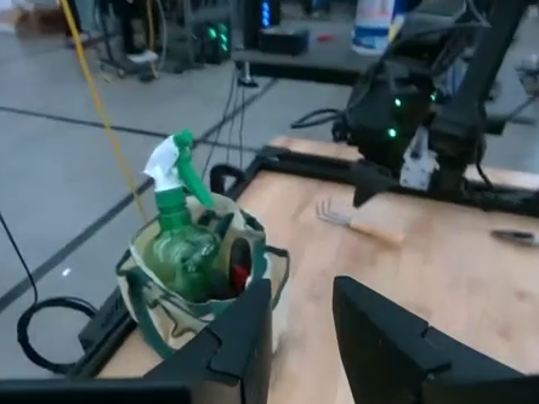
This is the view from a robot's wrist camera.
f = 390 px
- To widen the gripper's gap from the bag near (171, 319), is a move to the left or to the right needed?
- right
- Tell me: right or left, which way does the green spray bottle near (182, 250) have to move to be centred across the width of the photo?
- right
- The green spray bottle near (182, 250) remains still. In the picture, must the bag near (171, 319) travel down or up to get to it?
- up
